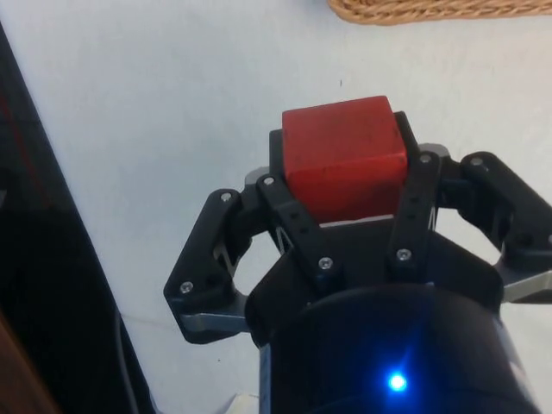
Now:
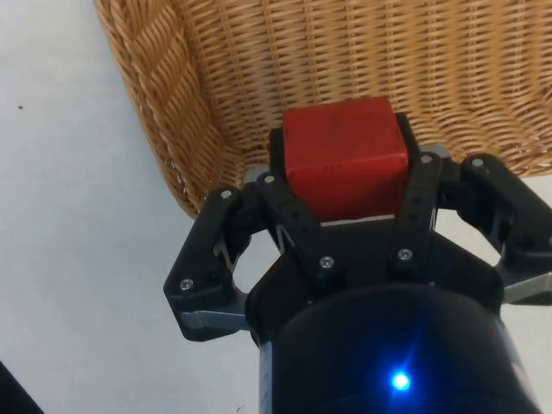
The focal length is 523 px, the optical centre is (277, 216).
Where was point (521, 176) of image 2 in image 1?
out of view
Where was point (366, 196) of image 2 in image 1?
moved
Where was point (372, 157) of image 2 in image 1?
moved
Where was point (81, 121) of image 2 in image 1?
out of view
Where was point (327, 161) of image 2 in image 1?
moved
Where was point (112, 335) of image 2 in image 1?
[185, 165]
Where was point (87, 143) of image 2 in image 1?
out of view
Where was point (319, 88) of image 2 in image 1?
out of view
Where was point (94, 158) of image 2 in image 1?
out of view
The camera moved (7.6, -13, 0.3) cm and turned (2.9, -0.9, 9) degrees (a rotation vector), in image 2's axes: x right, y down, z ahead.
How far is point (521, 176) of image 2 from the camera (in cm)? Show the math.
Match in image 1: out of view, so can't triangulate
Estimated depth ≈ 34.3 cm
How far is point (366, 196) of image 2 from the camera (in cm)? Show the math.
Match in image 1: it moved, so can't triangulate
Estimated depth ≈ 18.9 cm
